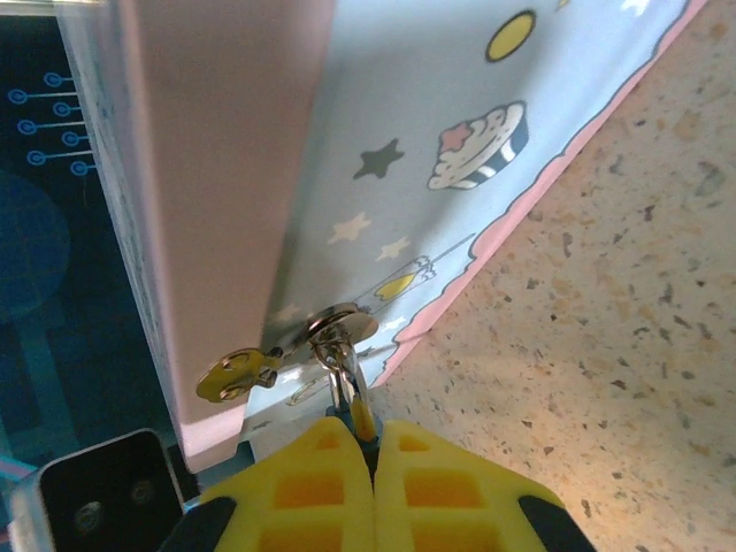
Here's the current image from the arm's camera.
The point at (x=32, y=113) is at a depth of 503 millimeters.
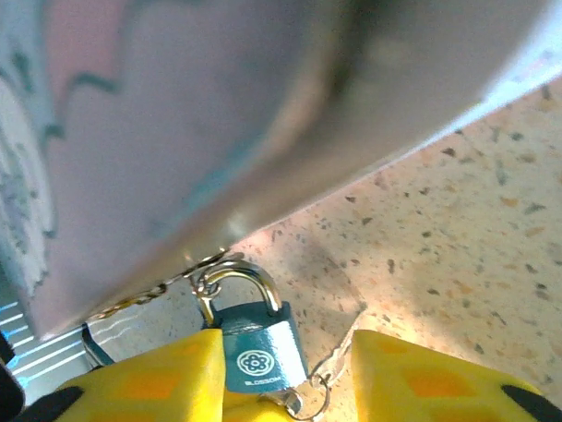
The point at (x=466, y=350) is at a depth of 91 millimeters.
